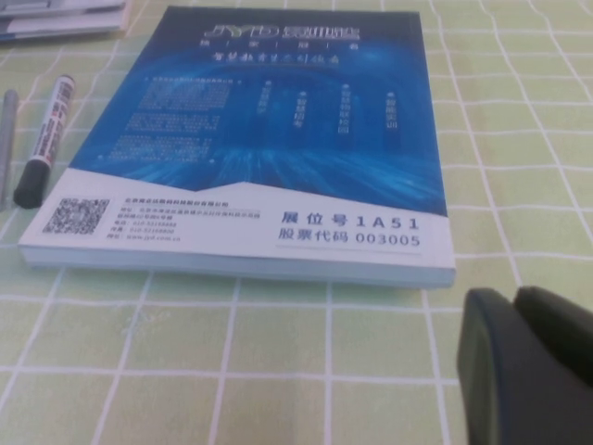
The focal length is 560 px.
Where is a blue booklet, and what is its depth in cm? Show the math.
Pixel: (260, 139)
Edges: (83, 142), (438, 150)
Size in the image = sqrt((438 - 83)^2 + (150 - 142)^2) = 355 px
Real size: about 21.0 cm
Depth = focal length * real size / size in the image = 560 * 21.0 / 355 = 33.1 cm
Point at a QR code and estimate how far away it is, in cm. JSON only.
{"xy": [77, 216], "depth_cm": 29.2}
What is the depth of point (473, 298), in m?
0.112
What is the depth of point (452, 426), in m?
0.233
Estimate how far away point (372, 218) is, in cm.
28.3
